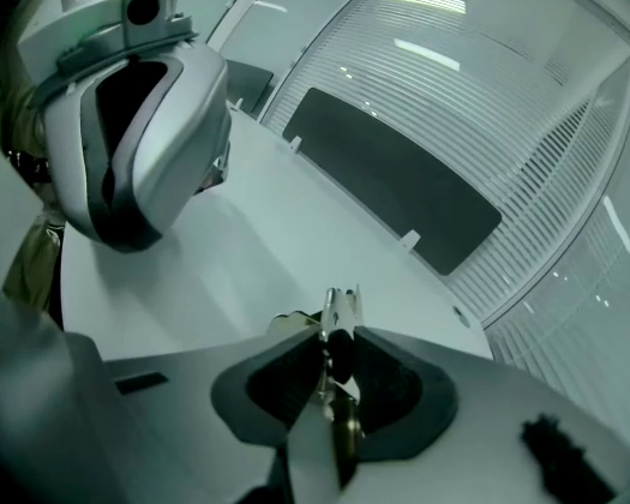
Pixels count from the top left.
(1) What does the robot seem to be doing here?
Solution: It seems to be holding or handling a small shiny object between its gripper fingers above a white table.
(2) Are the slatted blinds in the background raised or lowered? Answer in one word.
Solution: Lowered
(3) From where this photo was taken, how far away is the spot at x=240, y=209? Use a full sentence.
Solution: The spot at x=240, y=209 appears at a camera distance of 27.9 centimeters.
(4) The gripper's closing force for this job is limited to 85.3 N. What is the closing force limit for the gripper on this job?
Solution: 85.3 N
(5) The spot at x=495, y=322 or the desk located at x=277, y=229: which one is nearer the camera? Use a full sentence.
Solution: Between the spot at x=495, y=322 and the desk located at x=277, y=229, the one more in the foreground is the desk located at x=277, y=229.
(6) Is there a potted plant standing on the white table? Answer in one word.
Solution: No
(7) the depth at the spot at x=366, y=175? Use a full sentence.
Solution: From the lens, the spot at x=366, y=175 is about 48.5 centimeters away.
